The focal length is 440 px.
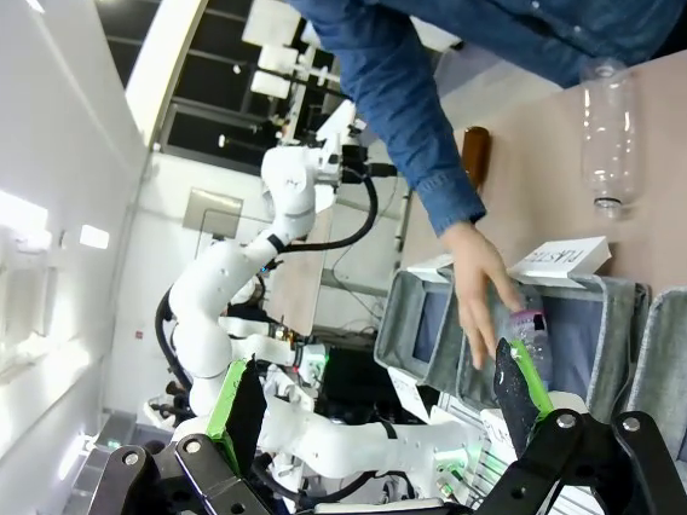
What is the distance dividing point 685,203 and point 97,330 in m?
5.098

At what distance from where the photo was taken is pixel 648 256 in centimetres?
47.9

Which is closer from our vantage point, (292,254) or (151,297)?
(292,254)

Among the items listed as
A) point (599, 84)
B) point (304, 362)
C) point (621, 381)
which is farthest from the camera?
point (304, 362)

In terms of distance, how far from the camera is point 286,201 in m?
0.953

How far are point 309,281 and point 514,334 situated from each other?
1.469 m

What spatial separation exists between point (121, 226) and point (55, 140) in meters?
2.462

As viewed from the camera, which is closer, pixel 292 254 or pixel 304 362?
pixel 304 362

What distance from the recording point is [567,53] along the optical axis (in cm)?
60.3

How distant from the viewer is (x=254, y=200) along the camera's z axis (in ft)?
18.840

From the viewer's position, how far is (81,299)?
12.014ft

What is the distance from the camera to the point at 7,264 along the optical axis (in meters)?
2.050

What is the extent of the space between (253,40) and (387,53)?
510.3 cm

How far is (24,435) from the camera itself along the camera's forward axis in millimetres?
2417

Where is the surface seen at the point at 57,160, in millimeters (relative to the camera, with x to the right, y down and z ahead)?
(-1966, -663, 2554)

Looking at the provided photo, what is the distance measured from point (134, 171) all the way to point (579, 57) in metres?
5.141

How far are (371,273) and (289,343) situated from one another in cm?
73.0

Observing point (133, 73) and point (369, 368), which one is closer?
point (369, 368)

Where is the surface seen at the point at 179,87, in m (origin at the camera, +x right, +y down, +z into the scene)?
(-2.207, -2.267, 5.381)

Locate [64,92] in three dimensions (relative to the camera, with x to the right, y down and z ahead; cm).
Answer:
(-182.8, -107.1, 235.5)

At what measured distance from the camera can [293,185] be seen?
94.3 cm

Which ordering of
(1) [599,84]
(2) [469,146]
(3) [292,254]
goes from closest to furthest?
1. (1) [599,84]
2. (2) [469,146]
3. (3) [292,254]

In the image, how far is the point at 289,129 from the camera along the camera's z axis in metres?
4.553
